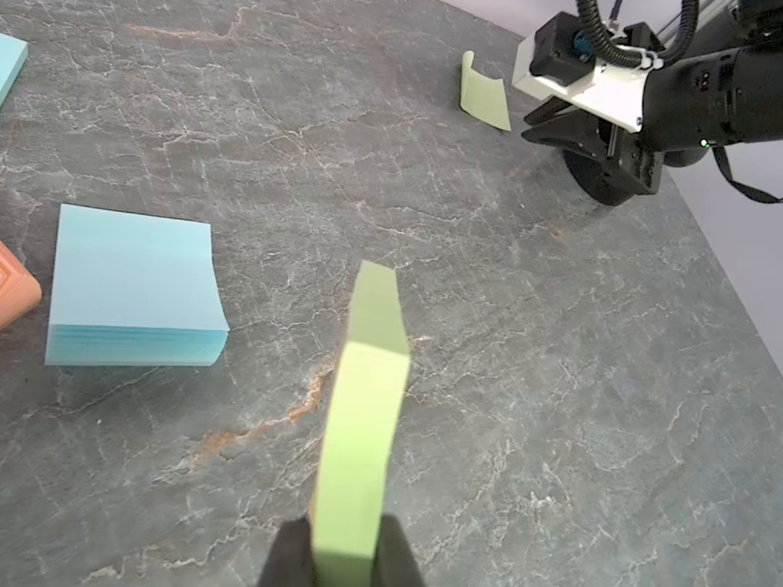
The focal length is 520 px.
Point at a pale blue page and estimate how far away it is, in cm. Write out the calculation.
Position in the image: (132, 265)
Endpoints: (55, 266), (212, 269)
Size in the image = sqrt((212 - 55)^2 + (269 - 266)^2) = 157 px
Actual size ≈ 7.5 cm
Depth = focal length * actual size / size in the image = 520 * 7.5 / 157 = 24.8 cm
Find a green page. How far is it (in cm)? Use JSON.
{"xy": [373, 367], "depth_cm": 7.6}
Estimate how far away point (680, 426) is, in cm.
43.9
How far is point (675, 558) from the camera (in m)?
0.361
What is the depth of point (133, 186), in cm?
29.8
